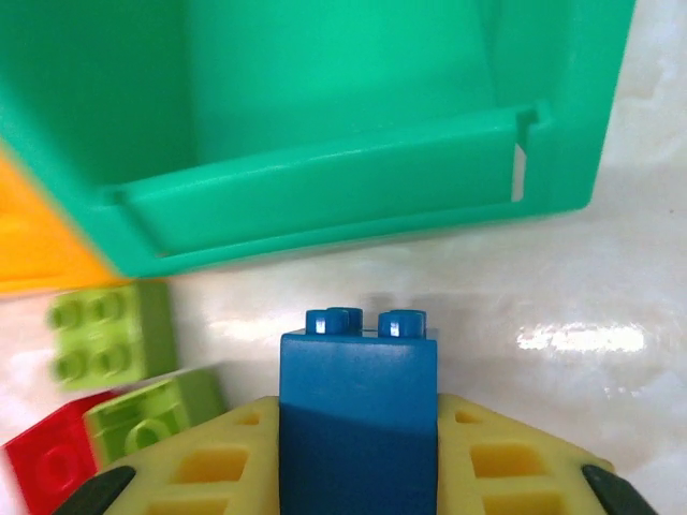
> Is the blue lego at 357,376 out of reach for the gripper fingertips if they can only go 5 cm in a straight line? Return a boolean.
False
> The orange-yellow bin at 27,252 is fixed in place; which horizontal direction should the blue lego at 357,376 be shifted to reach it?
left
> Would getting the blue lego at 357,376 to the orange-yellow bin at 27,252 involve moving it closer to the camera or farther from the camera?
farther
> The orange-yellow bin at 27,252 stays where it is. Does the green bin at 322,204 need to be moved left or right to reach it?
left
